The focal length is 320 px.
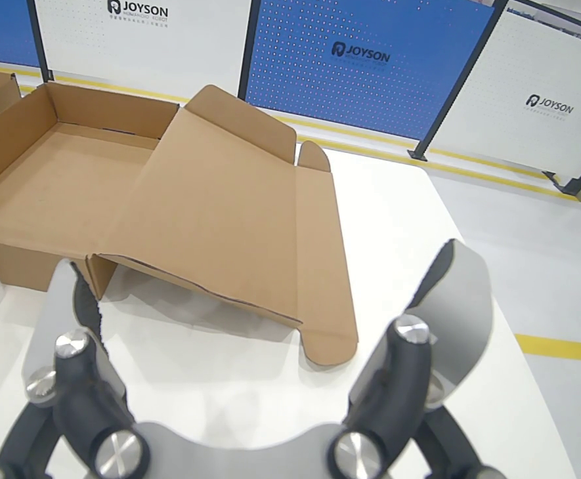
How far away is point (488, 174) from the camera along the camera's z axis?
269.8 cm

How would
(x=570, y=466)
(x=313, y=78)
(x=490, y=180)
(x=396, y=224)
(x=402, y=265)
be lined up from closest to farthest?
(x=570, y=466)
(x=402, y=265)
(x=396, y=224)
(x=313, y=78)
(x=490, y=180)

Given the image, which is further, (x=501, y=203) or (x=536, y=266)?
(x=501, y=203)

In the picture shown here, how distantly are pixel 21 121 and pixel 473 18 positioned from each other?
2582 mm

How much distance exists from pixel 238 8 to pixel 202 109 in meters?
1.99

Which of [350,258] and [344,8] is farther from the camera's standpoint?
[344,8]

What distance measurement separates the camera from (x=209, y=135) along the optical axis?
45.1 centimetres

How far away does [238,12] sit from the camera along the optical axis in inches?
78.35

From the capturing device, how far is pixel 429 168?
2525mm

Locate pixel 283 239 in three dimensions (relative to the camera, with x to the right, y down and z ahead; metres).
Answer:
(-0.008, 0.000, 0.390)

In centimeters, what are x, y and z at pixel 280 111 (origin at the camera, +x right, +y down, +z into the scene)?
(-7.3, -99.4, 247.4)

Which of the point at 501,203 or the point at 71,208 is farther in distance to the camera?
the point at 501,203

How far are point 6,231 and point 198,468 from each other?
0.40 meters

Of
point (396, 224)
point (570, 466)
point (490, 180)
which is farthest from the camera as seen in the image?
point (490, 180)

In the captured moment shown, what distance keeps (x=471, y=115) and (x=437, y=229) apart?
2460 mm

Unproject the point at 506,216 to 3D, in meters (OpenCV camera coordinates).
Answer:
(1.445, -0.151, 2.280)

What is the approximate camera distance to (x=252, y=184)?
429 millimetres

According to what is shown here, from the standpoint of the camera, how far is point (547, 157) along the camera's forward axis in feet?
9.03

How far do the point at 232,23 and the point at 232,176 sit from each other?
6.988 ft

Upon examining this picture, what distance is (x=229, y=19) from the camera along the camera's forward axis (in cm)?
201.5

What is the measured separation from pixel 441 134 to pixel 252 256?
2.72 m

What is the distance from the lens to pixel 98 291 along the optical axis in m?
0.27

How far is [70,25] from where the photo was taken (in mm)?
1940
